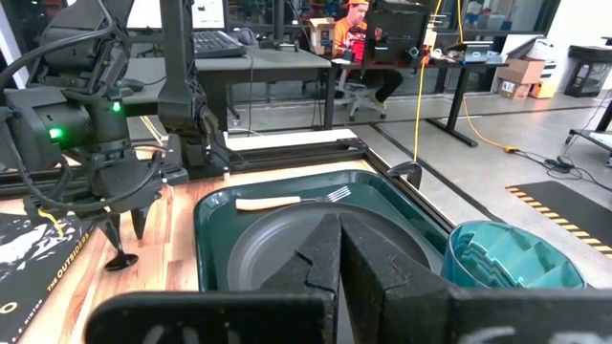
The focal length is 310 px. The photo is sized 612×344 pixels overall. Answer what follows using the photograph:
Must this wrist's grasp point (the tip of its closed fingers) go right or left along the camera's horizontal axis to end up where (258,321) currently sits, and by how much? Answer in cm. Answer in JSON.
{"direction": "left", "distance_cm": 1.7}

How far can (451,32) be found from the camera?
279.5 centimetres

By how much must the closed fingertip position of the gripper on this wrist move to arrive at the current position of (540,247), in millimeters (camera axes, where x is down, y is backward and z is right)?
(43, -134, 171)

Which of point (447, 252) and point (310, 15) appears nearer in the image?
point (447, 252)

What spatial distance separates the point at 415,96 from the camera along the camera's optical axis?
161.20 inches

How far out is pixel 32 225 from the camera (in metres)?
0.44

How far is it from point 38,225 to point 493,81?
17.378ft

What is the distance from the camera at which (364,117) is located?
3.46 m

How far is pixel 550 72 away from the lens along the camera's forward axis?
13.973ft

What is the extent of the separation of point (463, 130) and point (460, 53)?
3.134 feet

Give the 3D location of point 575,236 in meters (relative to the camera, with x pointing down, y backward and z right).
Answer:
(0.387, -1.804, 1.547)

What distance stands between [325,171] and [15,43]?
3499 millimetres

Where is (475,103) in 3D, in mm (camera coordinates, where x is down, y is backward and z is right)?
(-893, -4074, 2160)

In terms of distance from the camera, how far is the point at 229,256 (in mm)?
425

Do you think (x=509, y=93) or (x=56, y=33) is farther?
(x=509, y=93)

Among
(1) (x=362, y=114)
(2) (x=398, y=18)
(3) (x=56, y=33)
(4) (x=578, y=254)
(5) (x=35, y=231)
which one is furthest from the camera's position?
(1) (x=362, y=114)

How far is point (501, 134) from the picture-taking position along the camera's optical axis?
3.17 meters

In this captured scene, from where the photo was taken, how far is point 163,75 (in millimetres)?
1002

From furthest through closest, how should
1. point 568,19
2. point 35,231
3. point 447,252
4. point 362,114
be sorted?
point 568,19 > point 362,114 > point 35,231 > point 447,252

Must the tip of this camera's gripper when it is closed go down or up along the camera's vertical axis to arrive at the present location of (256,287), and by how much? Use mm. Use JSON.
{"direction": "down", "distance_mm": 125}

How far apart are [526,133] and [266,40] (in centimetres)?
316.5

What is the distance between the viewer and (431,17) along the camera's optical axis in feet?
7.21

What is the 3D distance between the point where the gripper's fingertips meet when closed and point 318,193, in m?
0.46

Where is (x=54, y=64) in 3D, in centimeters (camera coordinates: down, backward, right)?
(-11.0, -31.6, -26.7)

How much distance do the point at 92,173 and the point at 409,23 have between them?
2.25m

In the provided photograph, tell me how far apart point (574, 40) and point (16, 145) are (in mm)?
5658

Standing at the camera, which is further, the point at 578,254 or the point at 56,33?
the point at 578,254
